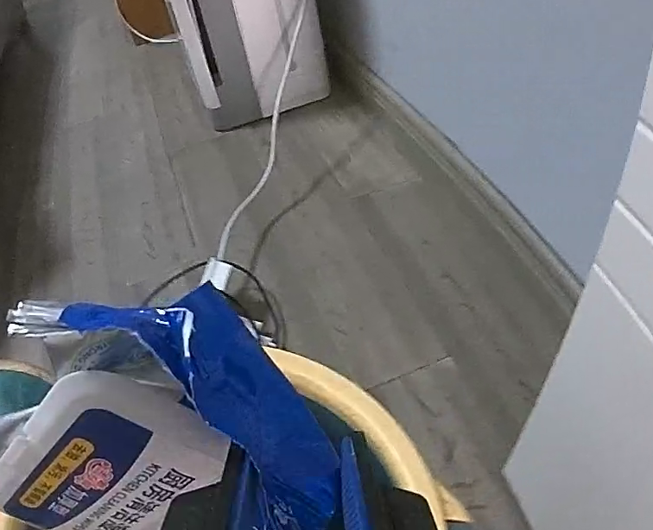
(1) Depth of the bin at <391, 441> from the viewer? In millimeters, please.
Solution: Approx. 263 millimeters
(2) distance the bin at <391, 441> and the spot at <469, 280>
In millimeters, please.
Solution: Approx. 438 millimeters
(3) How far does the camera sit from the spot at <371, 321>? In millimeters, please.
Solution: Approx. 645 millimeters
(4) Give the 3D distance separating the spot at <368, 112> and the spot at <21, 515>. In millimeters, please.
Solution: Approx. 910 millimeters
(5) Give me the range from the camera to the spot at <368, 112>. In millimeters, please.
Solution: Approx. 955 millimeters
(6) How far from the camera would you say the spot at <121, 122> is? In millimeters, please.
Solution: Approx. 1087 millimeters
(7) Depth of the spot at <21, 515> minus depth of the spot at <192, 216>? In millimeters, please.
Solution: Approx. -680 millimeters
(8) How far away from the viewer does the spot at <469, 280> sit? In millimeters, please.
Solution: Approx. 669 millimeters
